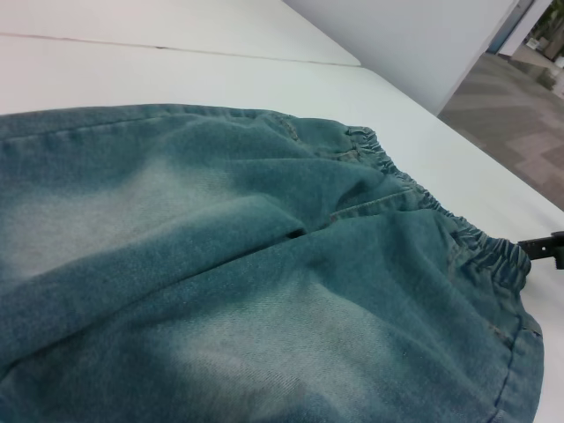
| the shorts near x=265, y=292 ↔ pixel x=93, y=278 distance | 115 mm |
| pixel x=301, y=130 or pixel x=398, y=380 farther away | pixel x=301, y=130 |
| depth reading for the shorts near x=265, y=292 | 315 mm |
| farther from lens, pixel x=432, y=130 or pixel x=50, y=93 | pixel x=432, y=130 |
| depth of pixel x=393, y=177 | 503 mm |
